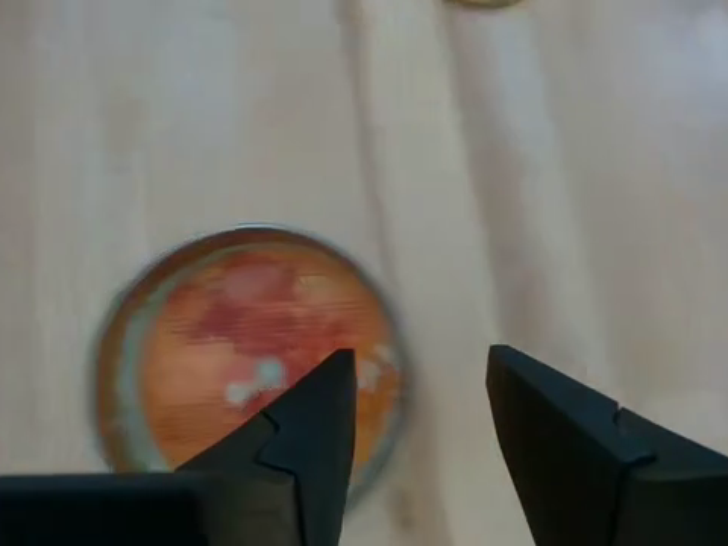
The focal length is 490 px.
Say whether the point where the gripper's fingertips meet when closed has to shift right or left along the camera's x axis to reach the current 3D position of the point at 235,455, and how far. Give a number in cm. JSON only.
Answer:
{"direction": "left", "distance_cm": 2.8}

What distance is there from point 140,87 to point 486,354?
196mm

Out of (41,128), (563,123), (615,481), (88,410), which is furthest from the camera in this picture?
(563,123)

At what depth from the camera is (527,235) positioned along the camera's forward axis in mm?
224

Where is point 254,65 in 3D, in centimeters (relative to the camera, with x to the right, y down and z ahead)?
(-5.2, -9.7, 23.2)

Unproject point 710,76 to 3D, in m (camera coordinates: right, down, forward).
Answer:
(0.180, -0.102, 0.251)

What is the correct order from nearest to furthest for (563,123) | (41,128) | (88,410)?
(88,410) < (41,128) < (563,123)

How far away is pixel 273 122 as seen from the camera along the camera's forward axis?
0.742 ft

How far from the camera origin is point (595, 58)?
0.247 metres

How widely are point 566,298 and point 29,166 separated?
0.243 metres

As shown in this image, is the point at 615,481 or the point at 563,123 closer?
the point at 615,481

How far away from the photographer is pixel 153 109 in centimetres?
22.3

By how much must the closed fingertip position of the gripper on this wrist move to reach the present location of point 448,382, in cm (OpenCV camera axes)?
(2.4, 2.6, 9.8)

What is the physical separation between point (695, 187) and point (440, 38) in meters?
0.145

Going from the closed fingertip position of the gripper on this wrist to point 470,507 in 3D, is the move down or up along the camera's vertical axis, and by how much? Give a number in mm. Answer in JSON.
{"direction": "down", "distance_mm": 75}

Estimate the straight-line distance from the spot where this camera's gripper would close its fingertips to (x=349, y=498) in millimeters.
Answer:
112

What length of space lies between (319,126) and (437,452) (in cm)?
15.3

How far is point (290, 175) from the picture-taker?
0.726 feet

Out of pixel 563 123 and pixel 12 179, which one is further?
pixel 563 123

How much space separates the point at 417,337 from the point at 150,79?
0.552ft

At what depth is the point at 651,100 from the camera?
0.803 ft

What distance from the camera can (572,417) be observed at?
0.229 feet

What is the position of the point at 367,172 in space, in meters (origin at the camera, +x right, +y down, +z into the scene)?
(0.002, -0.046, 0.225)

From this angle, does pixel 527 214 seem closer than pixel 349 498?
No

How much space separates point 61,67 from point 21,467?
0.172 m

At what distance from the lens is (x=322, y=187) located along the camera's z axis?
0.726 ft

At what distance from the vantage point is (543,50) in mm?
246
